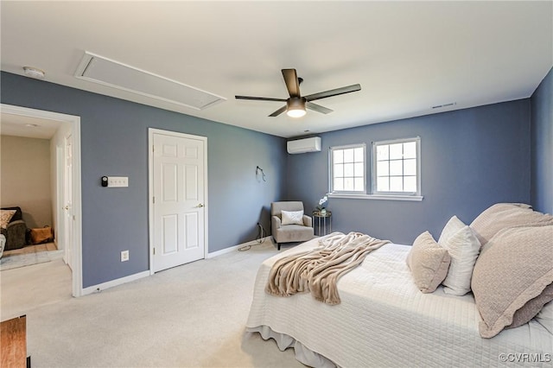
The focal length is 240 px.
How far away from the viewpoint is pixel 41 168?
17.6 feet

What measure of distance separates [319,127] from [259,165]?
1.49 meters

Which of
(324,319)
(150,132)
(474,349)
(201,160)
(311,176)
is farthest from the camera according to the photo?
(311,176)

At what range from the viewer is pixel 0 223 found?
454 cm

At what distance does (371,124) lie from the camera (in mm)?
4633

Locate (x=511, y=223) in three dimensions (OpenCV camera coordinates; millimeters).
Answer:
(1638, 273, 1670)

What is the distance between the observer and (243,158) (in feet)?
16.0

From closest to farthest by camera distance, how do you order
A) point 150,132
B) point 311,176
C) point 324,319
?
point 324,319 < point 150,132 < point 311,176

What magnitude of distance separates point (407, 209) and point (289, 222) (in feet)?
7.10

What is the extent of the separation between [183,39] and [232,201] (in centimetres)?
317

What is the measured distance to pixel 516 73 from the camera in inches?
99.6

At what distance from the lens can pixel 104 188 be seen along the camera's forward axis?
304cm

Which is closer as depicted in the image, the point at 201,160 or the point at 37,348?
the point at 37,348

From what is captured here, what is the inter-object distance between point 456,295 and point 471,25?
1864 millimetres

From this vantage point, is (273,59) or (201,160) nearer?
(273,59)

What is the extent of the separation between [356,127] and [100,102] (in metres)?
4.22

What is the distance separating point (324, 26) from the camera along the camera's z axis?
5.67ft

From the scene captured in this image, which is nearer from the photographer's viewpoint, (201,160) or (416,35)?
(416,35)

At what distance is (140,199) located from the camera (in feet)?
11.1

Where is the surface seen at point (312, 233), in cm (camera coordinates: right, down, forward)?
(70, 97, 468)

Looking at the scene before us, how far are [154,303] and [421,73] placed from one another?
3.78 meters

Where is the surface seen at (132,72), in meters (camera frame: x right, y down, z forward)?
(-1.46, -1.12, 2.43)

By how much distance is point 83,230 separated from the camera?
112 inches
